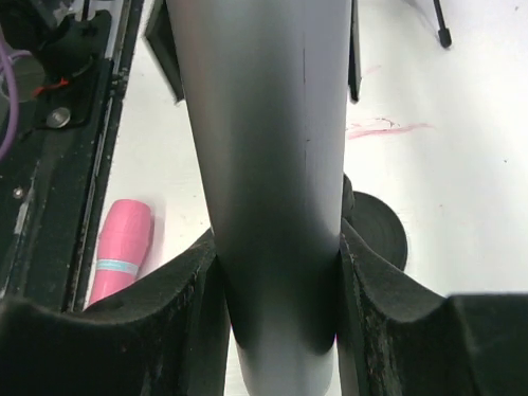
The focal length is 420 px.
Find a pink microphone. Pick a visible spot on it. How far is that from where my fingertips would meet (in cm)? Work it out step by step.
Where the fingertips would meet: at (284, 226), depth ≈ 14.9 cm
Pink microphone: at (127, 228), depth ≈ 38.8 cm
Forward = object depth − fingertip depth = 38.8 − 14.9 = 23.9 cm
Right of the fingertips ≈ -15.7 cm
Down from the fingertips ≈ 3.3 cm
Straight-line distance = √(forward² + right² + down²) = √(23.9² + (-15.7)² + 3.3²) = 28.8 cm
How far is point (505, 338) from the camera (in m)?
0.032
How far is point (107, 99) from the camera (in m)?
0.519
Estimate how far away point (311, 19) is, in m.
0.072
